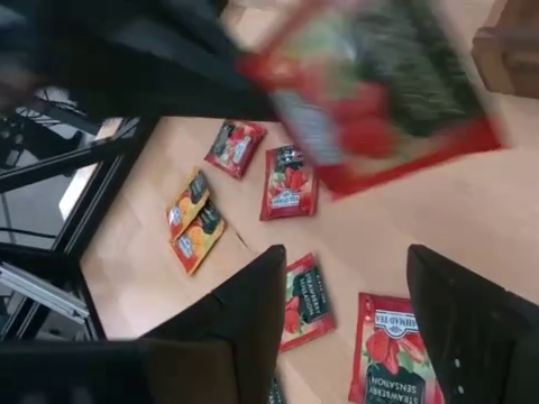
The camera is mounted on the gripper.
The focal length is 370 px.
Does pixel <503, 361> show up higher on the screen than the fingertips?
No.
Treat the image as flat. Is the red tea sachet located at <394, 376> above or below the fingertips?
Below.
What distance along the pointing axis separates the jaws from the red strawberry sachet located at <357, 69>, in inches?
1.0 in.
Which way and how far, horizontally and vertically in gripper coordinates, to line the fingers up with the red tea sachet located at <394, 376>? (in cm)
3.9 cm to the right; 14.0 cm down.
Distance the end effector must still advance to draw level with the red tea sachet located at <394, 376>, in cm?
9.0 cm.
